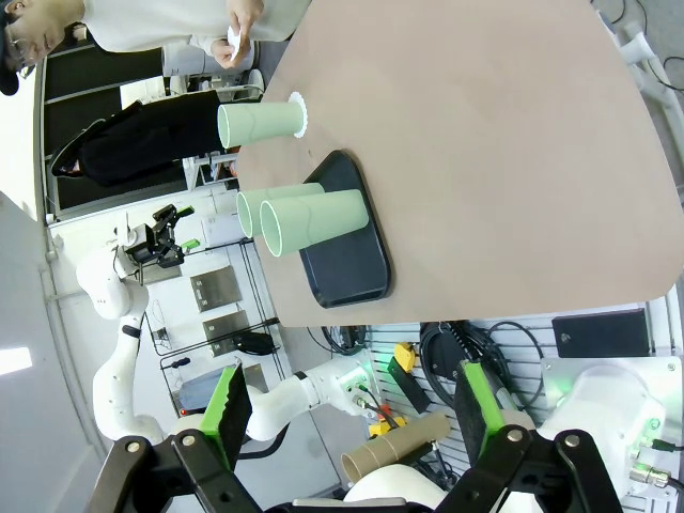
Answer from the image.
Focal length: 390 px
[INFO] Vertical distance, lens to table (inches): 13.3
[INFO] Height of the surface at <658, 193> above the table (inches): 0.0
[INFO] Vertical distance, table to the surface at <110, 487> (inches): 14.5
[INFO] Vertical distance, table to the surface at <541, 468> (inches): 10.4
